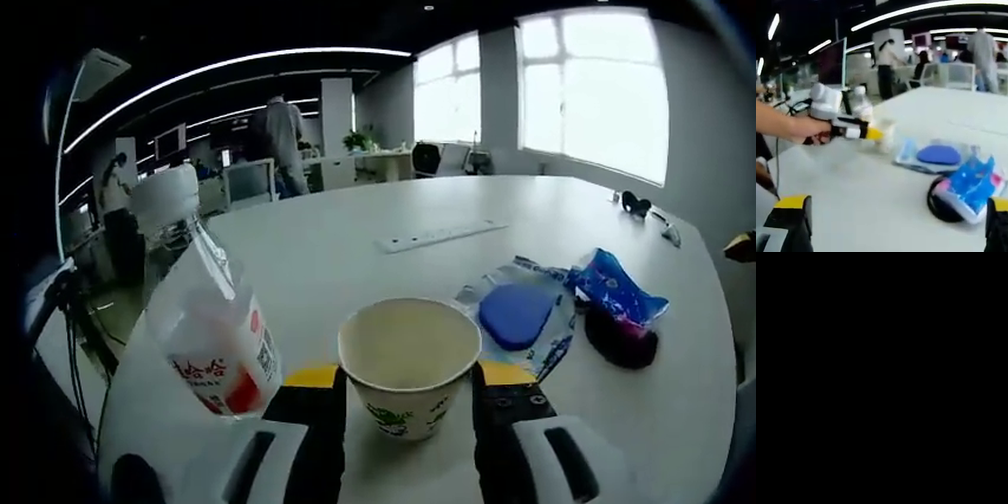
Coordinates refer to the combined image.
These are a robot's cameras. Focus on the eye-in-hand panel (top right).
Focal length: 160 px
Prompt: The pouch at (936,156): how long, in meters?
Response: That's around 0.111 m.

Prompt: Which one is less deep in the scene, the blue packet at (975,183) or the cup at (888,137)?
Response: The blue packet, I think.

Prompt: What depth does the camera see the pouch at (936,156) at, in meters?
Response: Its depth is about 0.375 m.

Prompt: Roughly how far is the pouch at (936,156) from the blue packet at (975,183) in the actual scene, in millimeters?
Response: approx 143 mm

